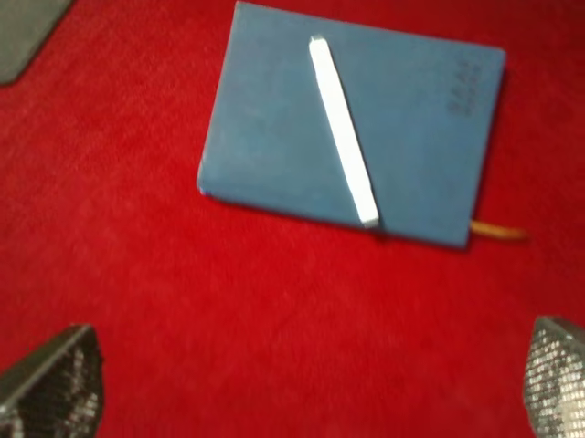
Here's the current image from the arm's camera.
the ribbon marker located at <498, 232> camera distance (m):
0.426
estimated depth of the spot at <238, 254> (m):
0.439
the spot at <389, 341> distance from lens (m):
0.425
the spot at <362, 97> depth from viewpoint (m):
0.429
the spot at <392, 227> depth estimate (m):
0.419
